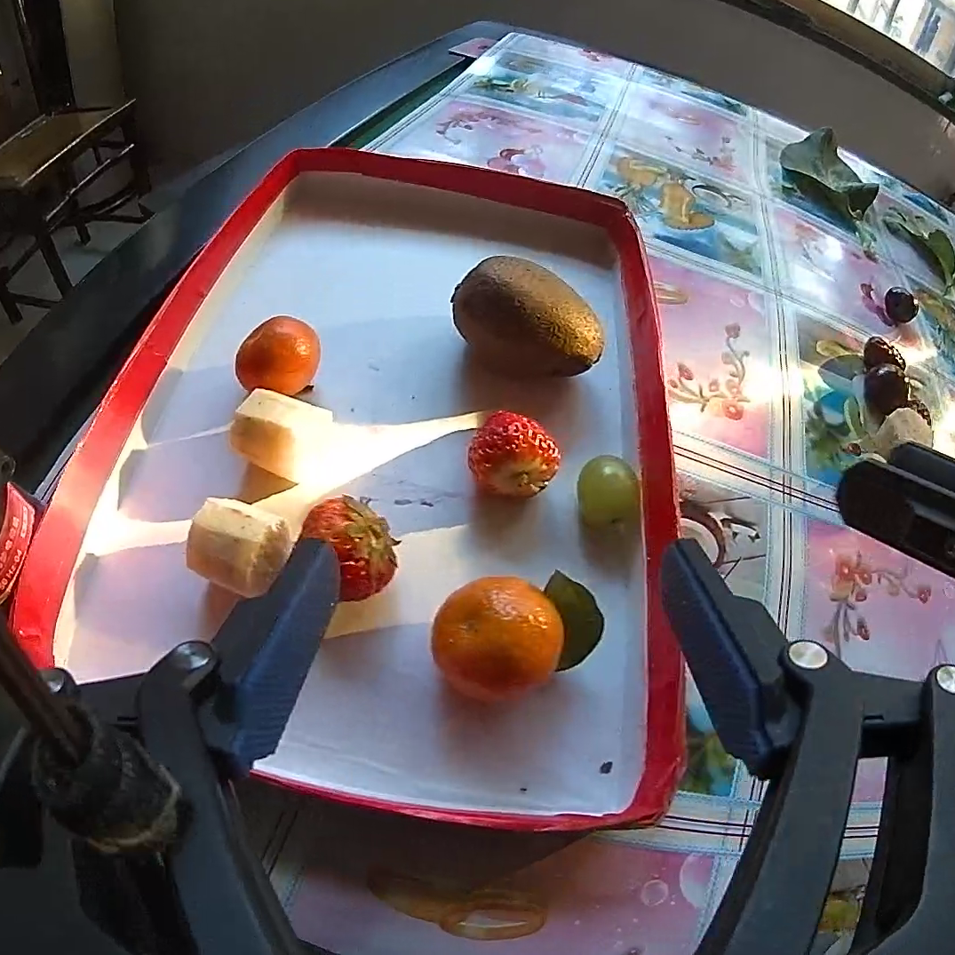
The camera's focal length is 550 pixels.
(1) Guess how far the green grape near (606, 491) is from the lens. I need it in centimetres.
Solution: 18.0 centimetres
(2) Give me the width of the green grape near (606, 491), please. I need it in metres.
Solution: 0.022 metres
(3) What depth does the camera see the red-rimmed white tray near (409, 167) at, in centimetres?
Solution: 28.2 centimetres
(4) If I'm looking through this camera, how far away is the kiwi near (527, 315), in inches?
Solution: 7.9 inches
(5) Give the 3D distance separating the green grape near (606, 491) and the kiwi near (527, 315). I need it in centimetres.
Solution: 7.0 centimetres
